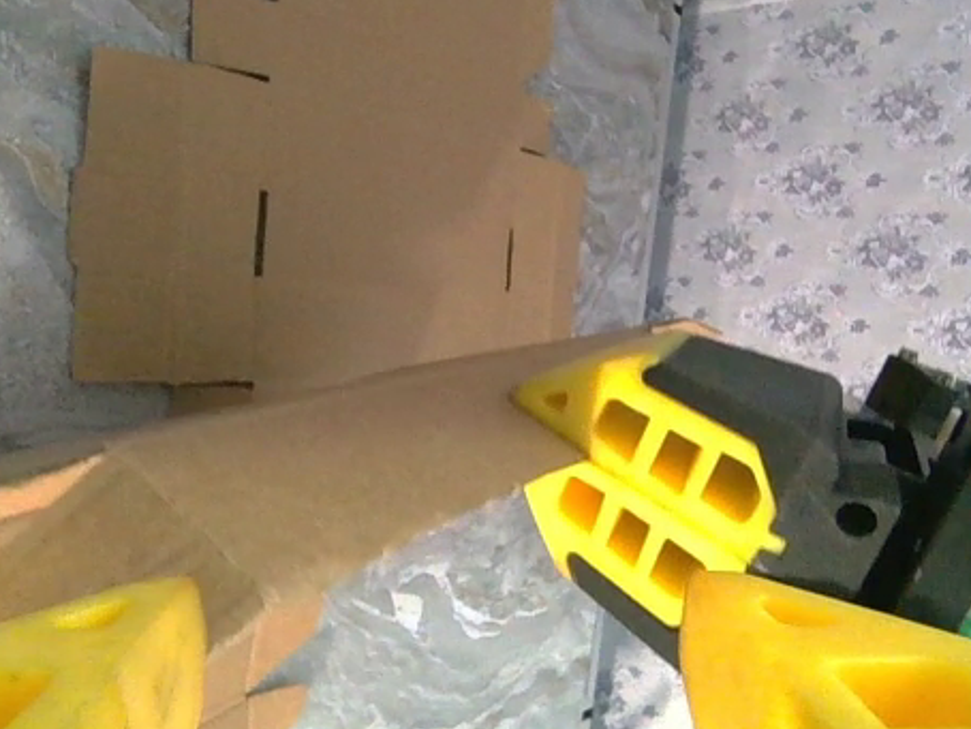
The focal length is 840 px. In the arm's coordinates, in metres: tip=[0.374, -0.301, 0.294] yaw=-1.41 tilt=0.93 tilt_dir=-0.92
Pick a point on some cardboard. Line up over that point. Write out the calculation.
Cardboard: at (328, 202)
Where the gripper would land: (312, 573)
Gap right in the image: about 0.224 m
Gap up in the image: about 0.069 m
Image right, in the arm's axes = (cos(yaw), sin(yaw)) = (cos(-1.41), sin(-1.41)) = (0.160, -0.987)
Image up, in the arm's axes = (-sin(yaw), cos(yaw)) = (0.987, 0.160)
Move = gap right * image right + gap up * image up = 0.224 * (0.160, -0.987) + 0.069 * (0.987, 0.160) = (0.104, -0.210) m
Target = tip + move = (0.374, -0.301) + (0.104, -0.210) = (0.478, -0.511) m
Length of the move = sqrt(0.104^2 + (-0.210)^2) = 0.234 m
Lined up to begin with (within 0.02 m)? 0.234 >= 0.02, so no
